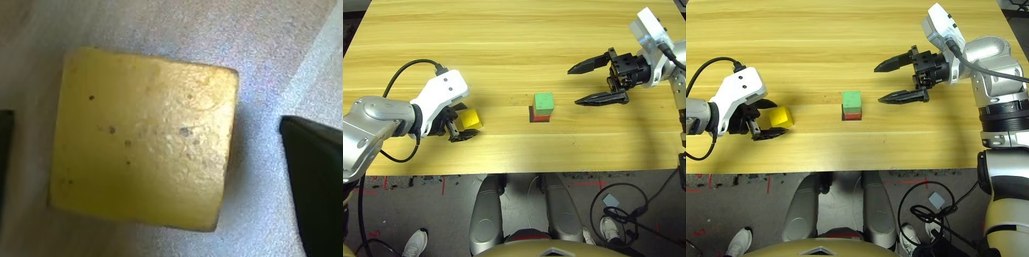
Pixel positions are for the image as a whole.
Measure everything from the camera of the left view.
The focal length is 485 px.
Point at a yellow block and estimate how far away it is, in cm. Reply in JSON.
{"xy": [142, 141], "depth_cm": 10.4}
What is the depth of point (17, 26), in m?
0.139
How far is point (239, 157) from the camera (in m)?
0.138
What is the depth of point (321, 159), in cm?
10.0
